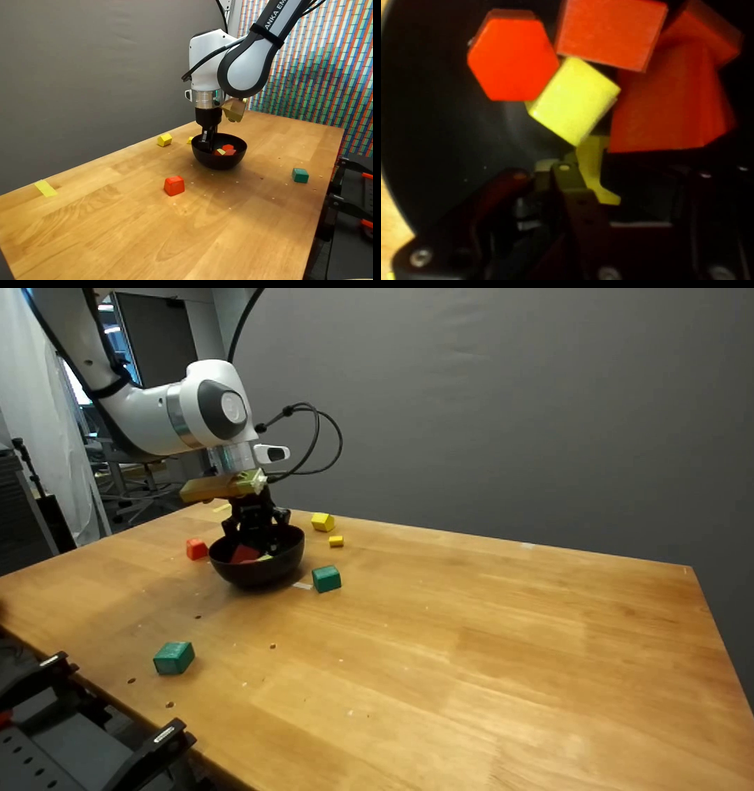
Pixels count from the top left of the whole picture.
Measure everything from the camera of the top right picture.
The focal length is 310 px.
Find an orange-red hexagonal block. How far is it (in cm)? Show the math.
Location: (516, 62)
Edge pixels: (473, 73), (548, 38)
Span in the image = √((548 − 473)² + (73 − 38)²) = 83 px
True span ≈ 3.4 cm
Distance = focal length × true span / span in the image = 310 × 3.4 / 83 = 12.7 cm
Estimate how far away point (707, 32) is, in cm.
11.7
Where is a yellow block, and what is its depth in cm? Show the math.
Location: (575, 100)
Edge pixels: (548, 128), (597, 70)
Span in the image = √((597 − 548)² + (128 − 70)²) = 76 px
True span ≈ 3.3 cm
Distance = focal length × true span / span in the image = 310 × 3.3 / 76 = 13.5 cm
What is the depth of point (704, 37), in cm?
11.9
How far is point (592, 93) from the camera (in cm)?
13.6
